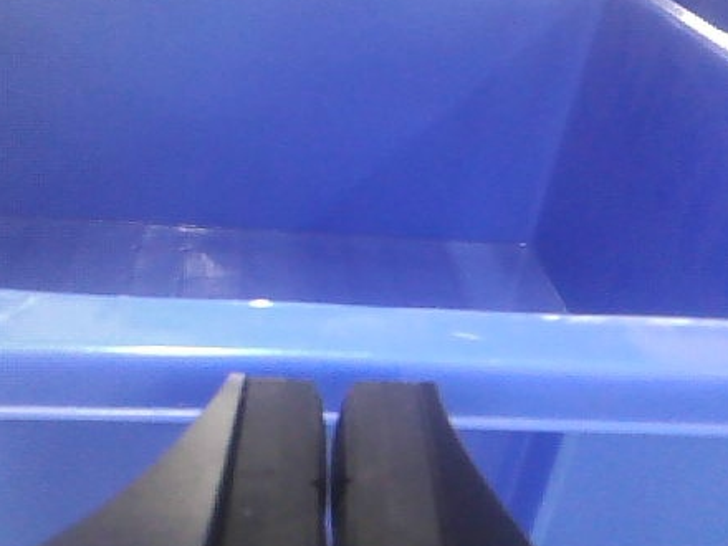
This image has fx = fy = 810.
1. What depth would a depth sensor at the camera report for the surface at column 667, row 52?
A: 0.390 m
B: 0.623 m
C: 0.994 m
A
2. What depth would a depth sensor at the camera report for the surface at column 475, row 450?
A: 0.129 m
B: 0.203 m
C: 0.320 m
B
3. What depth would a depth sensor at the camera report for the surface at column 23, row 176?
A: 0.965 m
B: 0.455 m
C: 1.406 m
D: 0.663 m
B
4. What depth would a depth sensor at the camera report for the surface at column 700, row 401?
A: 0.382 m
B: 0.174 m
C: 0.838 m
B
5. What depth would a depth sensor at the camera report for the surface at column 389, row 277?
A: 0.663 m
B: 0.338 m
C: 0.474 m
C
